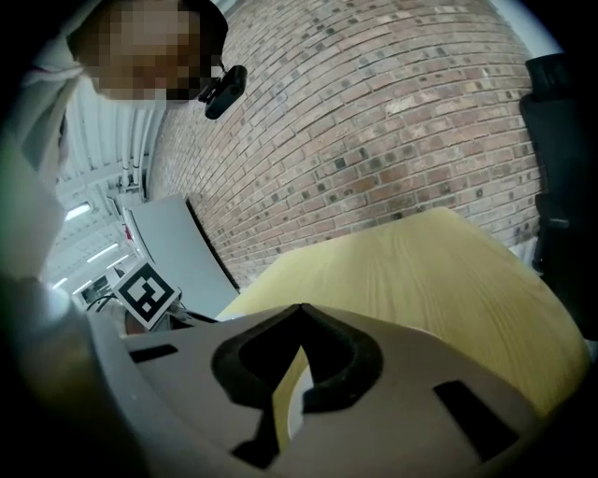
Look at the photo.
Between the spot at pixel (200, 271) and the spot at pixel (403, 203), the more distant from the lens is the spot at pixel (200, 271).
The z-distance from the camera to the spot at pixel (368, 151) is 48 centimeters.
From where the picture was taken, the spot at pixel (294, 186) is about 68 centimeters away.
